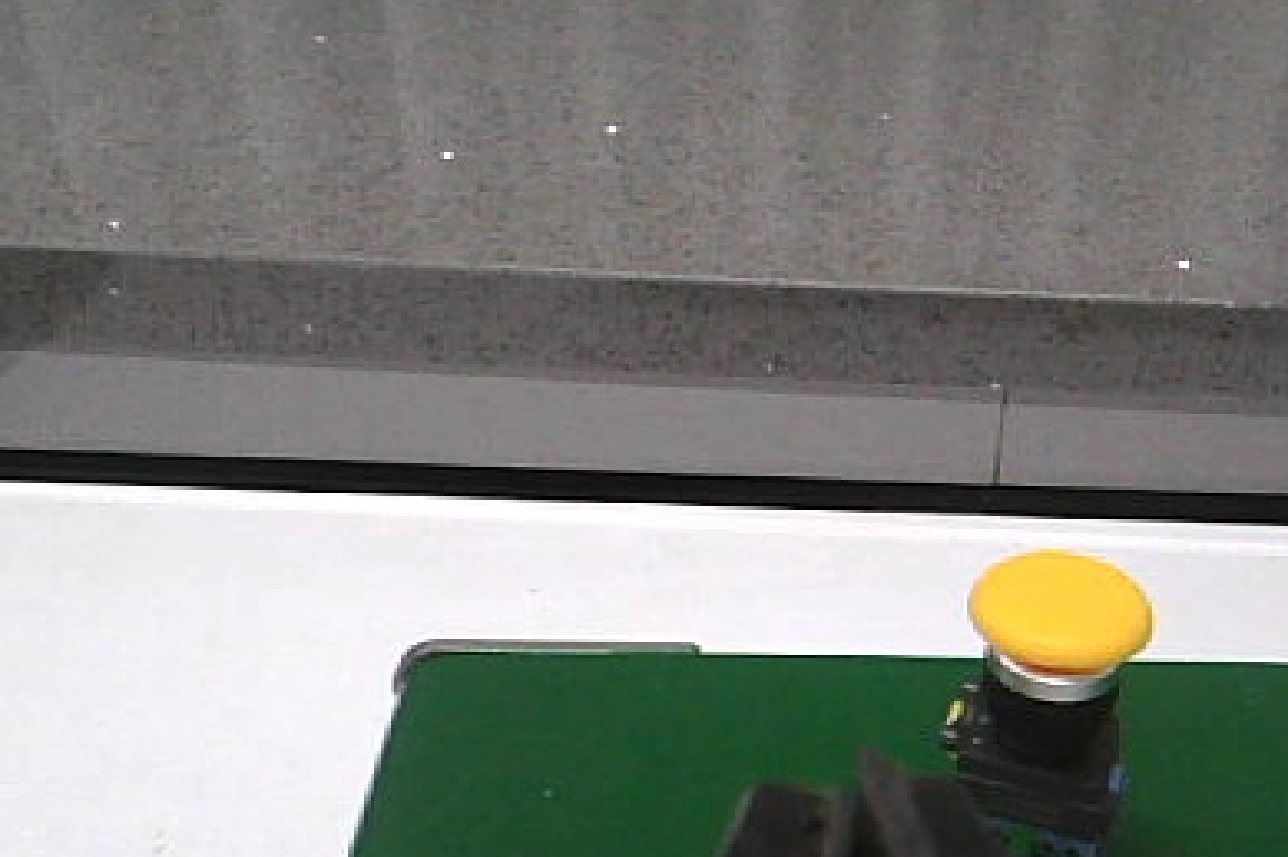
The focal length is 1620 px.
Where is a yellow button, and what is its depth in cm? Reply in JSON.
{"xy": [1051, 607], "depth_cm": 32.8}
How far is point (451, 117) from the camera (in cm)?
71.2
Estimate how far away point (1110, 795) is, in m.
0.347
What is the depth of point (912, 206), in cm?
64.7
